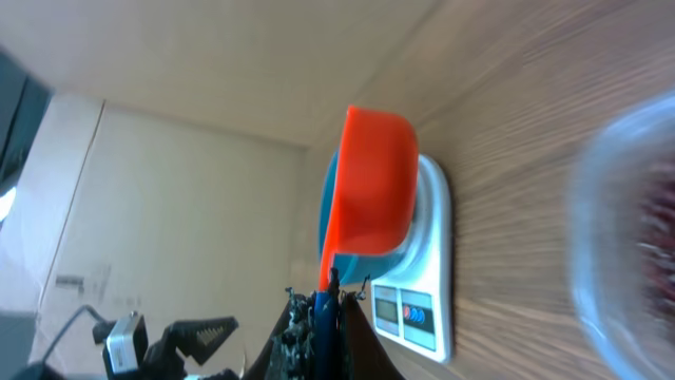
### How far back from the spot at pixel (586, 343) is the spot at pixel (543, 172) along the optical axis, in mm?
50 mm

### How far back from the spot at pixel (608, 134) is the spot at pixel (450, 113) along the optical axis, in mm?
173 mm

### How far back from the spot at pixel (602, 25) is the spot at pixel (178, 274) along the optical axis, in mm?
813 mm

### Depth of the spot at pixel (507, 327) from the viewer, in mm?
270 mm

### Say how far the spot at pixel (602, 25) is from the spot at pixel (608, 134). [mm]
80 mm

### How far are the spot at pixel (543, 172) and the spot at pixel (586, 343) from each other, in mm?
120 mm

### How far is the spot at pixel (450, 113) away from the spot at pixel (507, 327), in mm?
232 mm

